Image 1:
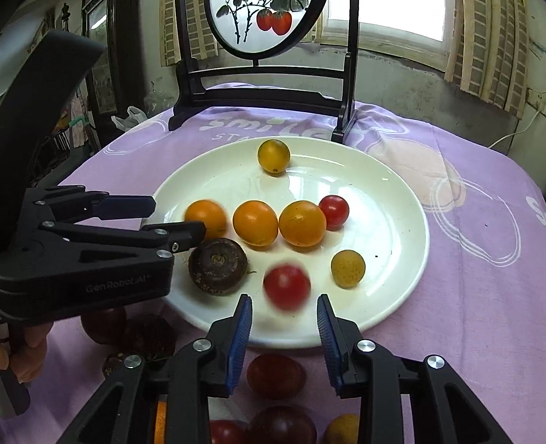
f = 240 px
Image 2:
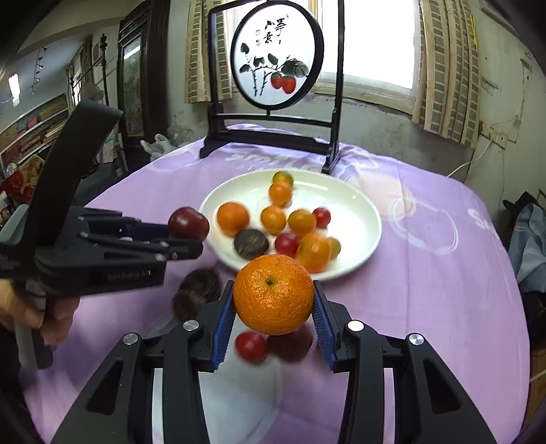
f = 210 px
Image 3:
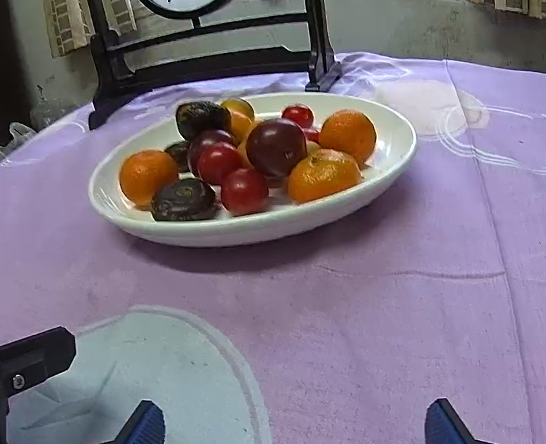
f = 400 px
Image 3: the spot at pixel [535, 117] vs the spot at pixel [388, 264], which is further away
The spot at pixel [535, 117].
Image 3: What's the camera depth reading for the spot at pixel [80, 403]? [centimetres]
Around 16.6 centimeters.
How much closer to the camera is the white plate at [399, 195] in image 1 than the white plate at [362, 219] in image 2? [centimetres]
8.5 centimeters.
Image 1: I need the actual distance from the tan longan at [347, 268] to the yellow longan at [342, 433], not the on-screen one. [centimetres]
Around 10.8 centimeters.
